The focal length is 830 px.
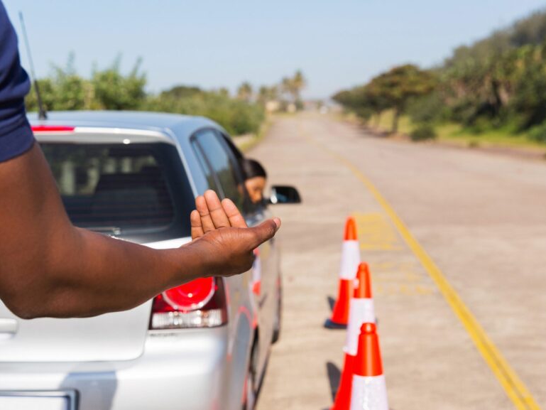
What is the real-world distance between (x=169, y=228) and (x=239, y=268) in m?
1.85

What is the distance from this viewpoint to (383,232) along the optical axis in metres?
12.1

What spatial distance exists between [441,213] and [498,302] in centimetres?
667

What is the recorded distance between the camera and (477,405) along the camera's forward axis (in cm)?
497

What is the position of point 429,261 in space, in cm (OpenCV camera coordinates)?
(184, 66, 973)

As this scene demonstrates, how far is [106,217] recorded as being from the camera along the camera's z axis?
3.53 metres

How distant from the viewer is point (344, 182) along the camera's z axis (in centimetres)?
2092

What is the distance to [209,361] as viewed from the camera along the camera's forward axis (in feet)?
10.3

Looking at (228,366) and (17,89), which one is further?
(228,366)

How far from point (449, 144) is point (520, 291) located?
44355 millimetres

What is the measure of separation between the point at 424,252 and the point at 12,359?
7.84 meters

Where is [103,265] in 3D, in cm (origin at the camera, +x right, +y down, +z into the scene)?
(-27, 9, 129)

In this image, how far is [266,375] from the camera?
5560 millimetres

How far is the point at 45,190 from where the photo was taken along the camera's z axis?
1.19m

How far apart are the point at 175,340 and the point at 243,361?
0.58 m

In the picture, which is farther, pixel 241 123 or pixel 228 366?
pixel 241 123

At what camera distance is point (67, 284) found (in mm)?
1255

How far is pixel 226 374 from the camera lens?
3266mm

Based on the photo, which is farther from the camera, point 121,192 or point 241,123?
point 241,123

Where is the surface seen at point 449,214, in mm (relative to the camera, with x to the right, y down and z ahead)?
(2980, 156, 14021)

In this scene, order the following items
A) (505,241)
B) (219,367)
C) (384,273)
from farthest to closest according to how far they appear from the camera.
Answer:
(505,241), (384,273), (219,367)

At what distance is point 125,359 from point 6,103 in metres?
2.08

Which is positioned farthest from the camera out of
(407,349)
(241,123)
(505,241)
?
(241,123)
